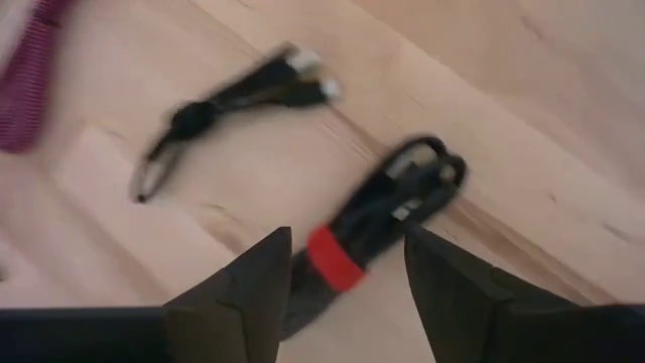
The point at 635,272 has a depth from the camera of 0.14 m.
The point at 604,270 is at a depth of 0.14 m.
distance from the point at 365,329 to the point at 506,162 is roughly 0.10 m
Along the camera's viewing axis, the point at 327,112 is 0.16 m out.
